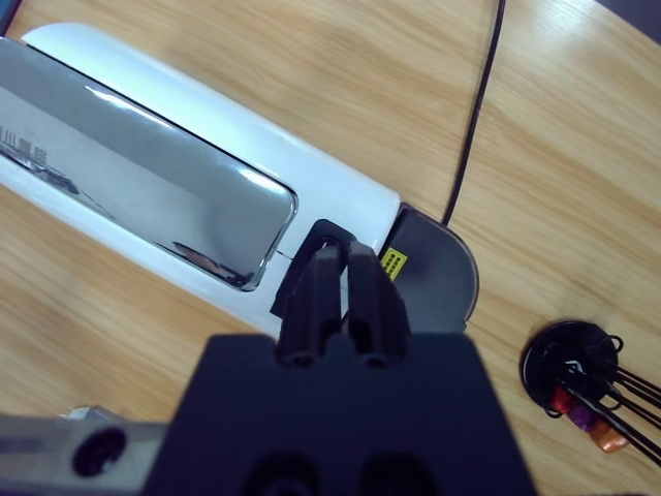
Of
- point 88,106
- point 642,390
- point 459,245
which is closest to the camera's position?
point 88,106

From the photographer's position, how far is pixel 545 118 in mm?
327

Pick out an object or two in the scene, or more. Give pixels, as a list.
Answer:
- dark cable [478, 104]

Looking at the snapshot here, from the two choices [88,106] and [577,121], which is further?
[577,121]

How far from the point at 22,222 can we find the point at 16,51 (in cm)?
34.0

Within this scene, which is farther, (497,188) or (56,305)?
(56,305)

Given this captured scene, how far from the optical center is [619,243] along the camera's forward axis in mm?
340

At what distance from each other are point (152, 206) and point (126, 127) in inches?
1.31

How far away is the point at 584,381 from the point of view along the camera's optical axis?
325 millimetres

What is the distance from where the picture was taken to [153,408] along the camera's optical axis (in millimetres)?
381

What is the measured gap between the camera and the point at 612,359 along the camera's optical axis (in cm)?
34.4

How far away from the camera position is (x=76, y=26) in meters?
0.141

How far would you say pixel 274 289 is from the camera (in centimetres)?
13.3

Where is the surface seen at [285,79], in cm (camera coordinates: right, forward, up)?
(-5.8, 33.2, 19.9)

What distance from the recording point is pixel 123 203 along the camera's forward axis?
13.2 cm

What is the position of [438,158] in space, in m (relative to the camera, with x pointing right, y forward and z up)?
(0.109, 0.336, 0.114)

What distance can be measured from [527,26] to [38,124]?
42.4 cm

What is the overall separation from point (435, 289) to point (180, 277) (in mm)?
137
